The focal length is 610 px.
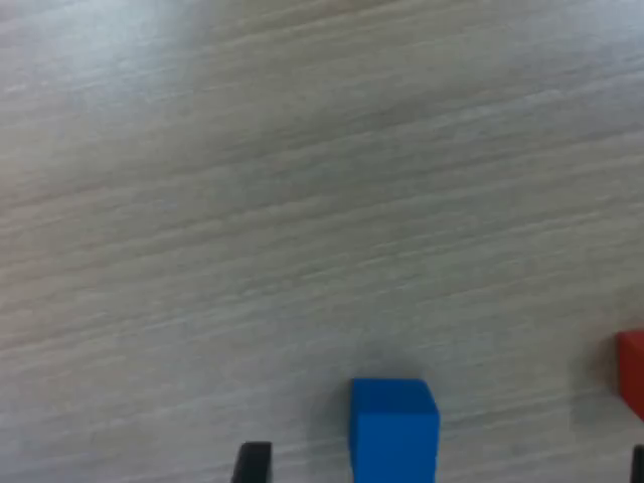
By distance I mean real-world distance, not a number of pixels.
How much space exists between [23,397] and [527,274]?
17.8cm

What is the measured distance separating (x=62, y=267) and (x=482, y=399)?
15.1cm

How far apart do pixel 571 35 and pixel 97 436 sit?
207mm

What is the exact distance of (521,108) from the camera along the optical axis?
0.655 feet

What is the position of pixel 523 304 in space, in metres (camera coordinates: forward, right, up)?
(0.212, 0.069, -0.021)

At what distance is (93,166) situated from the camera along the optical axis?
0.200 m

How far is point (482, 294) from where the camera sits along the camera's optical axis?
0.211 metres

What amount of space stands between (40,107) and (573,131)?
170 millimetres

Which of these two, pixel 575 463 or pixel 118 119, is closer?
pixel 118 119

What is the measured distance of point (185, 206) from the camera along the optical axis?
203 mm

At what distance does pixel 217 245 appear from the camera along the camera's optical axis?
0.206 meters

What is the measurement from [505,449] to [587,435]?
0.029m

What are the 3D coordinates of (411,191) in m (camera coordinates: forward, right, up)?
(0.204, 0.030, 0.017)

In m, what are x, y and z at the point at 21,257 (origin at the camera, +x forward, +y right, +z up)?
(0.205, -0.099, -0.005)

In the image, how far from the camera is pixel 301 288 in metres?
0.209

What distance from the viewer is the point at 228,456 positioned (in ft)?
0.721

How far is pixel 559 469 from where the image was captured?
0.734 feet

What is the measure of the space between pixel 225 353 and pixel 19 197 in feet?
0.277

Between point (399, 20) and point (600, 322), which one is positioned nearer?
point (399, 20)

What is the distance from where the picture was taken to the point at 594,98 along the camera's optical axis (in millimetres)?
200
